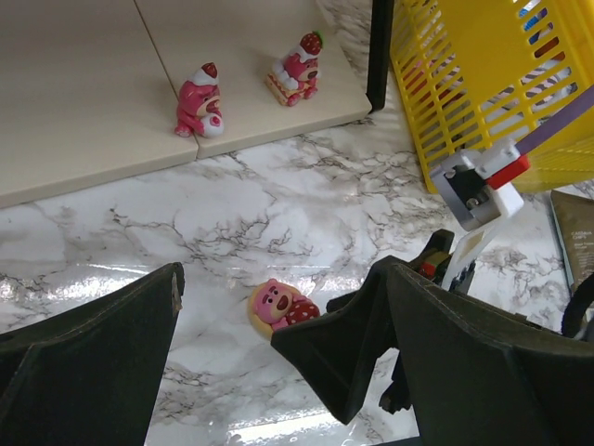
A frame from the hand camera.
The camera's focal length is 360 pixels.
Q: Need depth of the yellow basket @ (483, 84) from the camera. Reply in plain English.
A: Close to 38.8cm.
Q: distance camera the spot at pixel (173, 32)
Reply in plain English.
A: 36.9cm.
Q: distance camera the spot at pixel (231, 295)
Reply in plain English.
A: 34.4cm.
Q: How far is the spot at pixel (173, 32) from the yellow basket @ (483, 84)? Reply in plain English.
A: My estimate is 33.1cm.
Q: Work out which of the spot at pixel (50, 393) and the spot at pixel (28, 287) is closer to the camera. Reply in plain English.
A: The nearer one is the spot at pixel (50, 393).
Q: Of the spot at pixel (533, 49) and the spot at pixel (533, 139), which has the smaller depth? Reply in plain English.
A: The spot at pixel (533, 139) sits closer.
